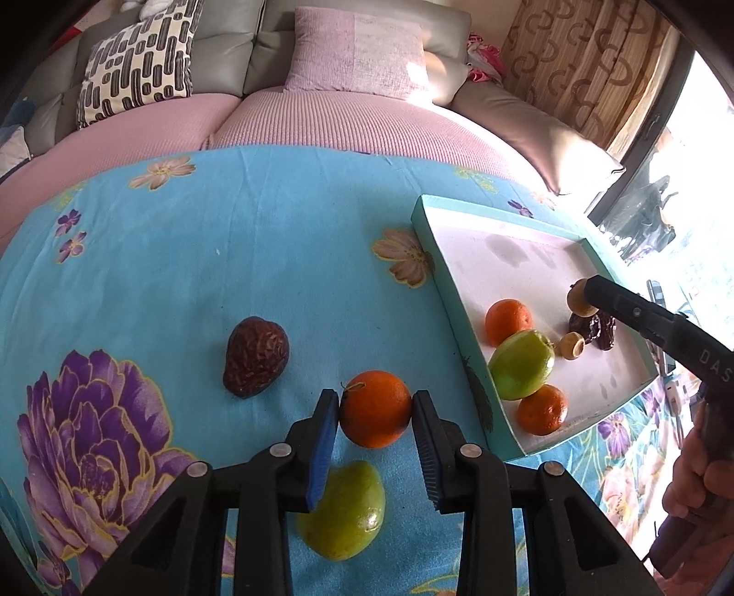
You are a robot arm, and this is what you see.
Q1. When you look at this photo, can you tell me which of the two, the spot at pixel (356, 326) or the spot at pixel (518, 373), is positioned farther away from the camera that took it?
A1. spot at pixel (356, 326)

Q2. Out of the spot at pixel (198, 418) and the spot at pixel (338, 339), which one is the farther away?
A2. spot at pixel (338, 339)

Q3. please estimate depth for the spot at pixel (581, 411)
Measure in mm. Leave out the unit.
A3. 191

